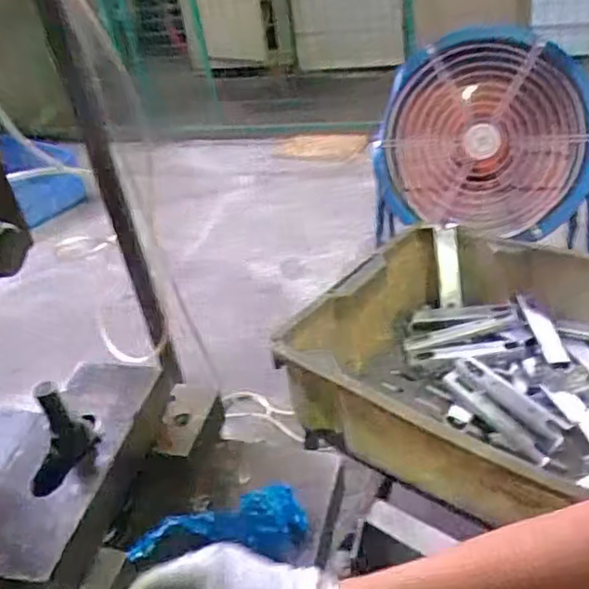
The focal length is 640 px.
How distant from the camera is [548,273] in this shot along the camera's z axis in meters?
0.922

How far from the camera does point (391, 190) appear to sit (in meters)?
1.380

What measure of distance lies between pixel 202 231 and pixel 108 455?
221.3cm

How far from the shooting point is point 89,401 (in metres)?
0.542

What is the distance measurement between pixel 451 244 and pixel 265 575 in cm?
68.8

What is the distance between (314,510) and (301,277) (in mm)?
1739

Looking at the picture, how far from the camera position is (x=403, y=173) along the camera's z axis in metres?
1.365

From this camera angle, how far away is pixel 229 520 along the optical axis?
54.8 cm

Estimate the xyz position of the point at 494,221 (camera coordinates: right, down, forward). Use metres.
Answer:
(0.434, -0.158, 1.384)

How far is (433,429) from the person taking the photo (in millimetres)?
655

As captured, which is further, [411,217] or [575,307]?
[411,217]

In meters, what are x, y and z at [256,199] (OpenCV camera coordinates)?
(-0.163, -0.413, 2.787)

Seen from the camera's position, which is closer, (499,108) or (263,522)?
(263,522)

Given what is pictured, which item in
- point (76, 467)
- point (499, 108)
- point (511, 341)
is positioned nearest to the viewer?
point (76, 467)

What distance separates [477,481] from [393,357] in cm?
28.9

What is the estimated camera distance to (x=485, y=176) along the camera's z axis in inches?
52.55

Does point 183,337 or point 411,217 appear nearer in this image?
point 411,217

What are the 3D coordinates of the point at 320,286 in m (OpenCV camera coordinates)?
(0.095, -0.028, 2.295)

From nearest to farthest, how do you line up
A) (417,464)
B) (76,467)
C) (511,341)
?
(76,467) < (417,464) < (511,341)

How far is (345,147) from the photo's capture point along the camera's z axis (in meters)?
2.902

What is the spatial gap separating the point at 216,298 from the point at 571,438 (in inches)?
57.98

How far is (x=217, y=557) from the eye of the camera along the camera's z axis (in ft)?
1.203

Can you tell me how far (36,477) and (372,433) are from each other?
1.273 feet
